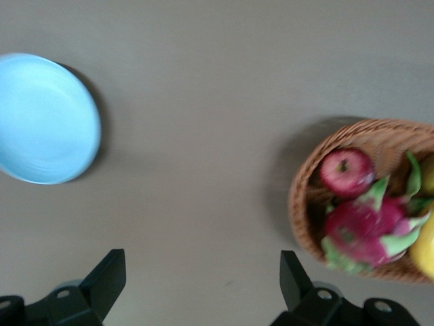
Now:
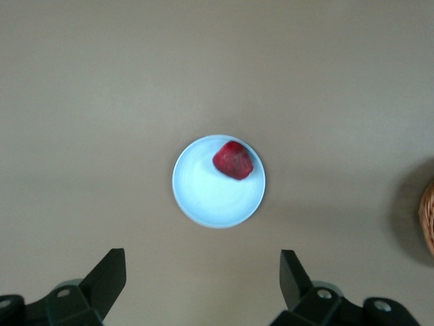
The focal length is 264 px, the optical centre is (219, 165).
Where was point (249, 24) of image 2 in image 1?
out of view
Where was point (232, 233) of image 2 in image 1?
[66, 192]
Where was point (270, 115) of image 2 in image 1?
[113, 32]
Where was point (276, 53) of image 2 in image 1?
out of view
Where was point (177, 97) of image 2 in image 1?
out of view
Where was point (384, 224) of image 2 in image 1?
[258, 198]
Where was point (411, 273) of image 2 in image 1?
hidden
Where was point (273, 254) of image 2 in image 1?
[118, 223]
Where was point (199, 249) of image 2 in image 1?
[24, 209]
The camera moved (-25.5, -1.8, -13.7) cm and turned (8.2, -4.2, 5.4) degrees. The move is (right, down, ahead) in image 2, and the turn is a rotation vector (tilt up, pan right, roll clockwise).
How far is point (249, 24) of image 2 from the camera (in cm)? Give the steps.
In image 1: out of view, so can't triangulate
Depth ≈ 54.6 cm
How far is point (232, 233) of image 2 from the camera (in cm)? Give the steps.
In image 1: (66, 192)
Lens distortion: small
Without the rotation = (66, 192) rotated by (-8.2, 4.2, -5.4) degrees = (92, 243)
Disparity in x = 92 - 232 = -140 px
Pixels from centre = 92 - 219 = -127 px
Depth = (focal length * move right - pixels from centre * move ahead) / disparity = (264 * (-25.5) - (-127) * (-13.7)) / (-140) = (-6732 - 1739.9) / (-140) = -8471.9 / (-140) = 60.5 cm
